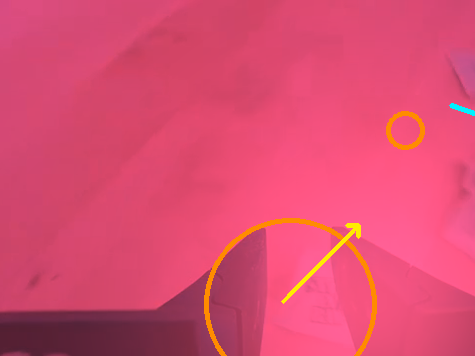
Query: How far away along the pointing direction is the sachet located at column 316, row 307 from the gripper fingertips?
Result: 1.2 centimeters
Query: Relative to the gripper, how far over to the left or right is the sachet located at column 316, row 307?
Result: 1.1 centimeters right
